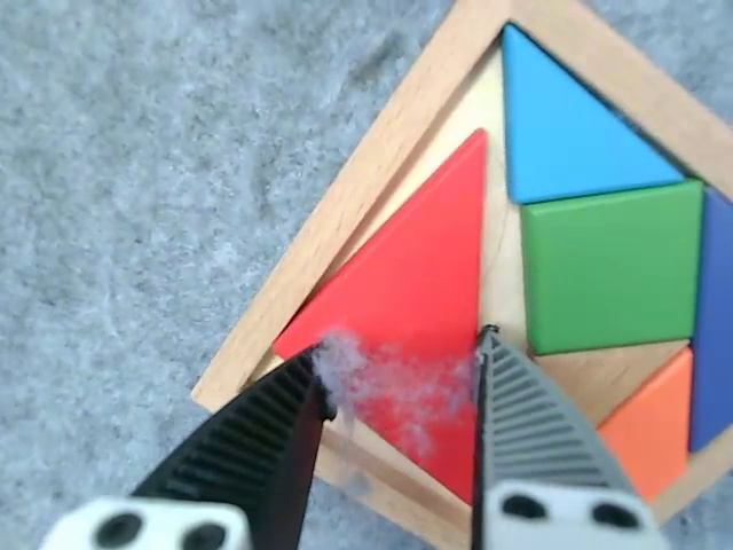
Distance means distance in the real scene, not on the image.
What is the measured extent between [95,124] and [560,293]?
106mm

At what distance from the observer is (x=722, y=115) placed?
0.103 meters

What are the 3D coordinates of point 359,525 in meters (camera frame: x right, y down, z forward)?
(-0.002, 0.070, 0.145)

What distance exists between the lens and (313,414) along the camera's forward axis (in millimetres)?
112

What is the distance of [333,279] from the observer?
4.63 inches

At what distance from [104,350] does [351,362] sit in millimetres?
65

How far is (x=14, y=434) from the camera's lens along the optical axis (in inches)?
5.56

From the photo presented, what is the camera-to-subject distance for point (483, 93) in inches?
4.10

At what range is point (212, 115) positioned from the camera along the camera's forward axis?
0.359 feet

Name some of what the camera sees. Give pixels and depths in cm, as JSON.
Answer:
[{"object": "red triangle", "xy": [401, 288], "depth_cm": 11.5}, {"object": "square wooden tray", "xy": [378, 150], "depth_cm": 10.7}, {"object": "green square", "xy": [607, 269], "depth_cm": 10.7}, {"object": "light blue triangle", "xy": [561, 127], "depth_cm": 10.0}]

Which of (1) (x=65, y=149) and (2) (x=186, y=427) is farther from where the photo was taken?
(2) (x=186, y=427)

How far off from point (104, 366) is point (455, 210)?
96 mm

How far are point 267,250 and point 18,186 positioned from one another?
2.26 inches

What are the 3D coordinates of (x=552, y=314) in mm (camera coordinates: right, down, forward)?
(40, 8, 112)

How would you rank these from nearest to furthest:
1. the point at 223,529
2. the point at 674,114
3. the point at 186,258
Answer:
1. the point at 223,529
2. the point at 674,114
3. the point at 186,258

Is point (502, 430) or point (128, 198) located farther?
point (128, 198)

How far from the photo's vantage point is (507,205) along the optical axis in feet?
0.367

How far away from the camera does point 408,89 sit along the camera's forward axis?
10.2 centimetres
